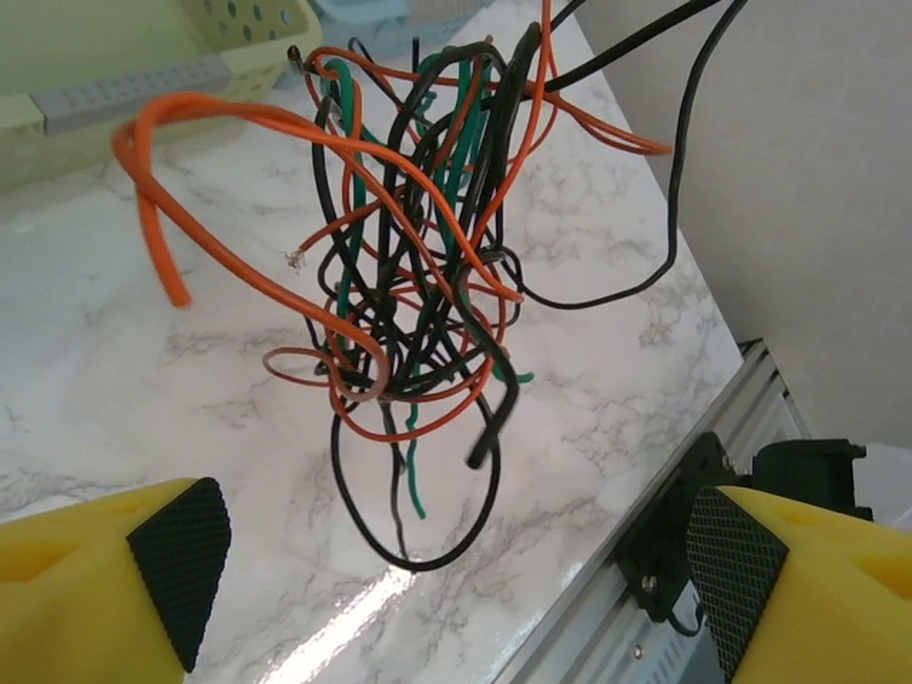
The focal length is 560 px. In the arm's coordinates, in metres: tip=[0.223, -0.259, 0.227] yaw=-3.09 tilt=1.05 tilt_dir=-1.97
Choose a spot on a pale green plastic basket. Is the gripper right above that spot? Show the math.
Pale green plastic basket: at (83, 63)
Going straight down, the gripper lands at: (180, 542)
Gap right in the picture: about -0.092 m
Gap up in the picture: about 0.231 m
Picture right, in the arm's axes = (cos(yaw), sin(yaw)) = (cos(-3.09), sin(-3.09)) = (-0.999, -0.052)
Picture up, in the arm's axes = (-sin(yaw), cos(yaw)) = (0.052, -0.999)
Move = gap right * picture right + gap up * picture up = -0.092 * (-0.999, -0.052) + 0.231 * (0.052, -0.999) = (0.104, -0.226) m
Target = tip + move = (0.223, -0.259) + (0.104, -0.226) = (0.327, -0.485) m
Distance to move = sqrt(0.104^2 + (-0.226)^2) = 0.249 m
Lined up (within 0.02 m)? 0.249 >= 0.02, so no
